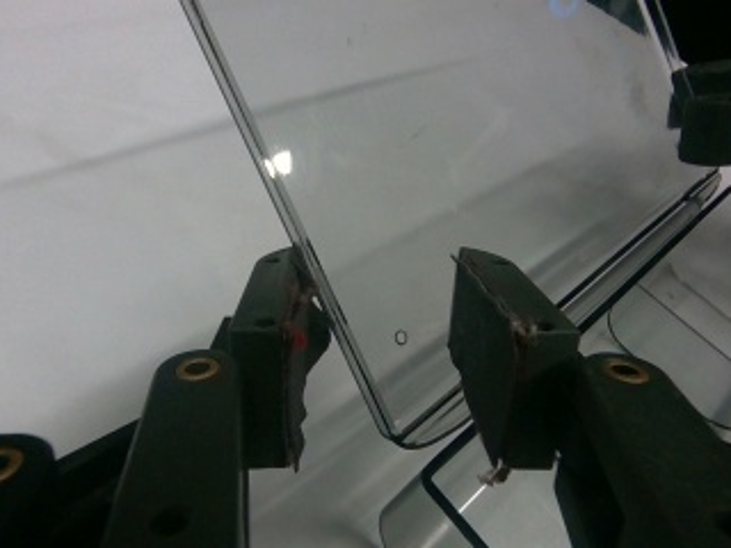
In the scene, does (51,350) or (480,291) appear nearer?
(480,291)

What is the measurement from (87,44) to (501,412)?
25.0 cm

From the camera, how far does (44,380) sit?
0.129 metres

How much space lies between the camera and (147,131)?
20.0 cm

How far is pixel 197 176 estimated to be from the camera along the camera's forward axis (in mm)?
191

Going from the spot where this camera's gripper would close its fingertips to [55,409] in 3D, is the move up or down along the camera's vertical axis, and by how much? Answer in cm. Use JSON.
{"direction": "down", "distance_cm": 2.8}

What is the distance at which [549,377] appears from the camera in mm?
74

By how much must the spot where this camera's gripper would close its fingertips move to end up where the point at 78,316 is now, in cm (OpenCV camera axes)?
(-8.9, 0.5, 2.9)

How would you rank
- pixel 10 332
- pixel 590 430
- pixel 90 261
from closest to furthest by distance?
1. pixel 590 430
2. pixel 10 332
3. pixel 90 261

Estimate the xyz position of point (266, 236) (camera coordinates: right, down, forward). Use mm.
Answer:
(-37, -14, 181)

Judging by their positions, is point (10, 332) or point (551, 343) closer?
point (551, 343)

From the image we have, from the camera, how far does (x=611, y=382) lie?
0.068 metres

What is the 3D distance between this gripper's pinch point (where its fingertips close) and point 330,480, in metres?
0.054

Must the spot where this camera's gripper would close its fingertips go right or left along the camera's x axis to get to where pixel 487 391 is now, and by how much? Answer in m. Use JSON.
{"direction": "right", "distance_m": 0.018}

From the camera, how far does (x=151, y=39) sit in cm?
24.1

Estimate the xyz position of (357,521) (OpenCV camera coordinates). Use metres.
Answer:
(-0.002, 0.065, 0.129)

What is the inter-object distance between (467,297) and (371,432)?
0.221 feet

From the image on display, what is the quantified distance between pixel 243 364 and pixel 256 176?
5.47 inches

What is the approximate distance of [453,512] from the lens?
9.3cm

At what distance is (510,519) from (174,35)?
0.261m

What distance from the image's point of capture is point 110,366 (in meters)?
0.136

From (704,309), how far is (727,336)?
13 millimetres

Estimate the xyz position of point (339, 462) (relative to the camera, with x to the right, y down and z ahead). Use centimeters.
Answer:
(-0.7, 5.2, 13.7)

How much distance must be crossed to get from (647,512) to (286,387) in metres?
0.048

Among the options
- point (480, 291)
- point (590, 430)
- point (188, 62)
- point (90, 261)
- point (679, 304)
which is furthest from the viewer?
point (188, 62)

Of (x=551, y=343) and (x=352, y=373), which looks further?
(x=352, y=373)

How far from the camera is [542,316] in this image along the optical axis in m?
0.076
